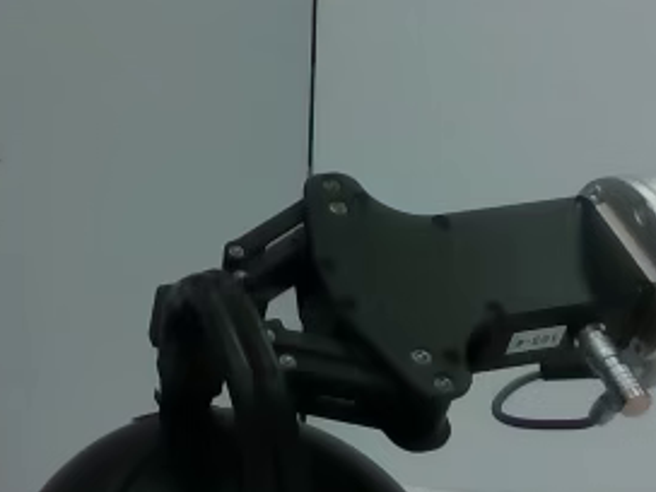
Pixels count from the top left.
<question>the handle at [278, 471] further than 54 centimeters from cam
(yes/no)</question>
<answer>No</answer>
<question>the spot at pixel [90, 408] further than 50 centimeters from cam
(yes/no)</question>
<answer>Yes</answer>
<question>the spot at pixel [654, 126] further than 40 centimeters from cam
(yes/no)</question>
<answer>Yes</answer>
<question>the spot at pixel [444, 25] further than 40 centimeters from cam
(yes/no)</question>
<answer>Yes</answer>
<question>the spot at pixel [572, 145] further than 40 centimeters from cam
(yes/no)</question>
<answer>Yes</answer>
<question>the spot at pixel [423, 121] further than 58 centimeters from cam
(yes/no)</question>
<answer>Yes</answer>
